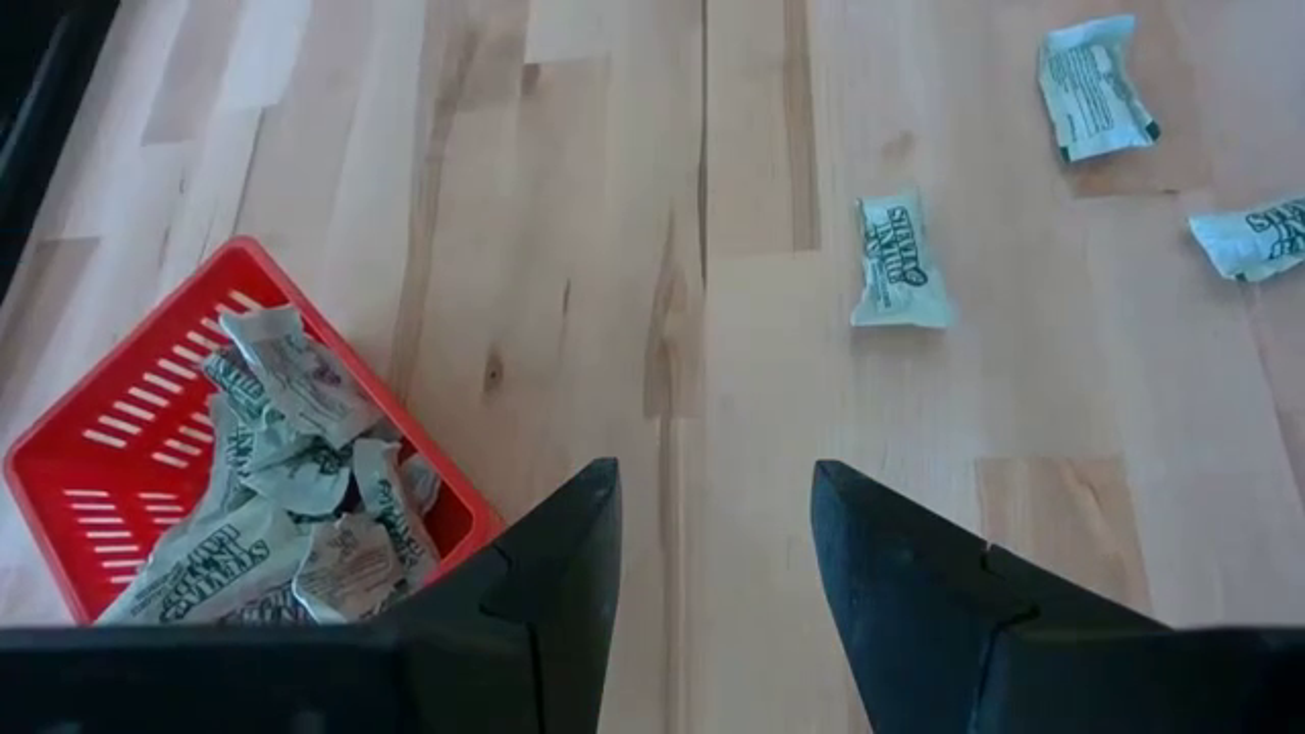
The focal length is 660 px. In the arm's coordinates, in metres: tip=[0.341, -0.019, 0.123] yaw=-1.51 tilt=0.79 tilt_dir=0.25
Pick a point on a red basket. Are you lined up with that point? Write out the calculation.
Red basket: pixel (107, 467)
Where the gripper would land if lowered straight down: (757, 578)
Error right in the image ≈ -0.234 m
Error up in the image ≈ 0.040 m
Image right, in the arm's axes = (cos(yaw), sin(yaw)) = (cos(-1.51), sin(-1.51)) = (0.061, -0.998)
Image up, in the arm's axes = (-sin(yaw), cos(yaw)) = (0.998, 0.061)
Move = error right · image right + error up · image up = -0.234 · (0.061, -0.998) + 0.040 · (0.998, 0.061) = (0.026, 0.236) m
New position = tip + move = (0.341, -0.019) + (0.026, 0.236) = (0.367, 0.217) m
Distance to move = √(0.026² + 0.236²) = 0.237 m
Lined up (within 0.02 m)? 0.237 ≥ 0.02, so no
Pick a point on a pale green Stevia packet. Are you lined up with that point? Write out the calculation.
Pale green Stevia packet: pixel (1104, 123)
Where the gripper would land if lowered straight down: (757, 578)
Error right in the image ≈ 0.131 m
Error up in the image ≈ 0.146 m
Image right, in the arm's axes = (cos(yaw), sin(yaw)) = (cos(-1.51), sin(-1.51)) = (0.061, -0.998)
Image up, in the arm's axes = (-sin(yaw), cos(yaw)) = (0.998, 0.061)
Move = error right · image right + error up · image up = 0.131 · (0.061, -0.998) + 0.146 · (0.998, 0.061) = (0.154, -0.122) m
New position = tip + move = (0.341, -0.019) + (0.154, -0.122) = (0.495, -0.141) m
Distance to move = √(0.154² + (-0.122)²) = 0.196 m
Lined up (within 0.02 m)? 0.196 ≥ 0.02, so no
